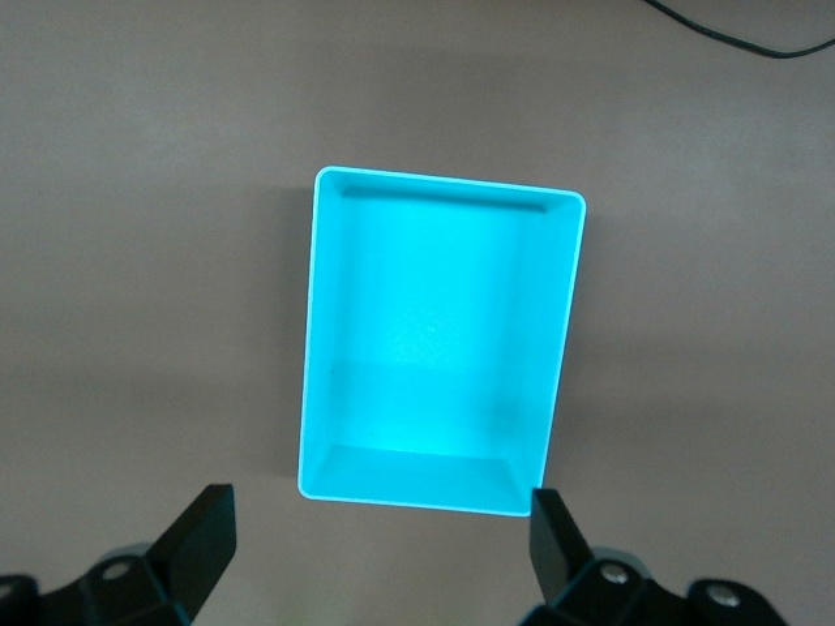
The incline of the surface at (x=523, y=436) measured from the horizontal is 85 deg.
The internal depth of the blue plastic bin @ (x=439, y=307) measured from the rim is 9.4 centimetres.
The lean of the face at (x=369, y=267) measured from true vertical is 89 deg.
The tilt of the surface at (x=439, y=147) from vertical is 90 deg.
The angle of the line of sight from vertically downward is 10 deg.
